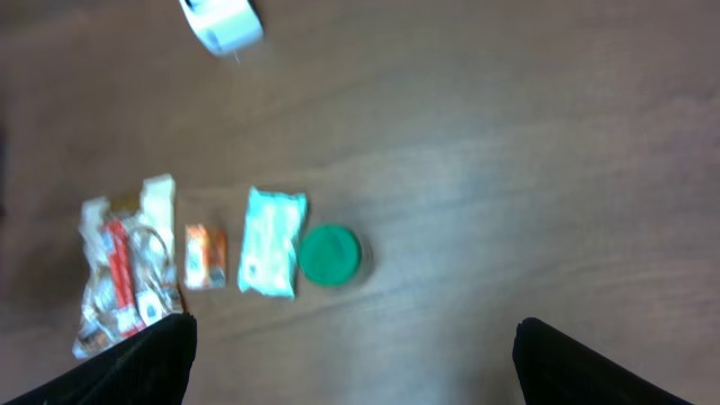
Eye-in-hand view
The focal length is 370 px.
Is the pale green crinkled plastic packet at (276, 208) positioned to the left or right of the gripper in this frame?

left

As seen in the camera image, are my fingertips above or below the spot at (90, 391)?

Above.

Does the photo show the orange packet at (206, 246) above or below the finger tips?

Above.

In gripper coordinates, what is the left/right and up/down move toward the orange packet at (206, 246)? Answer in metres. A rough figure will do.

left by 0.19; down by 0.17

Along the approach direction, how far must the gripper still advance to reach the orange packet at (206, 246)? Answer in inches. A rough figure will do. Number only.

12

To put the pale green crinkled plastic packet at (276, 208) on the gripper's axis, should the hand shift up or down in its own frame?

down

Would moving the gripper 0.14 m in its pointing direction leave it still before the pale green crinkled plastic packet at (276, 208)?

Yes.

